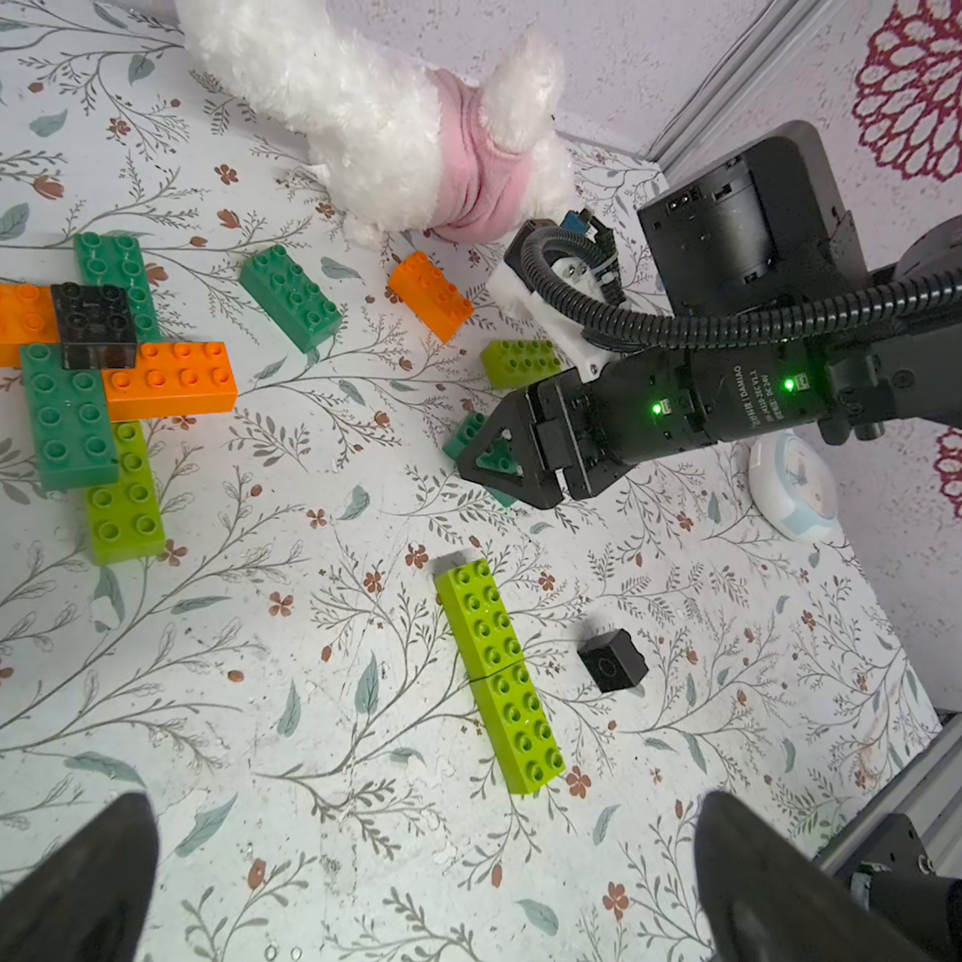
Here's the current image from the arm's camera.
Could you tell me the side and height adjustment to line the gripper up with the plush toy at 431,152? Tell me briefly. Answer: You'd go 1 mm left and 112 mm up.
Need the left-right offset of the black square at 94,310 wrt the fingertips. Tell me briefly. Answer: Should be 162 mm left.
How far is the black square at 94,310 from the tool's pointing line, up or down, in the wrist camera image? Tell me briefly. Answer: Just 41 mm up.
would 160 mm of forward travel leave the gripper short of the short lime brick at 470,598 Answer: Yes
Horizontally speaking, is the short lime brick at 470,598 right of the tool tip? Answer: Yes
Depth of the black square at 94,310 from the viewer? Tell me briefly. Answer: 272 mm.
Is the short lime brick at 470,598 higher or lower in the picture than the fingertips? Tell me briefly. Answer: The short lime brick at 470,598 is higher in the picture.
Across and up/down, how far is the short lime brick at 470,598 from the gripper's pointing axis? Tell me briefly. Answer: Move 22 mm right and 121 mm down.
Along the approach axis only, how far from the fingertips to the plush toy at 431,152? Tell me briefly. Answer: 388 mm.
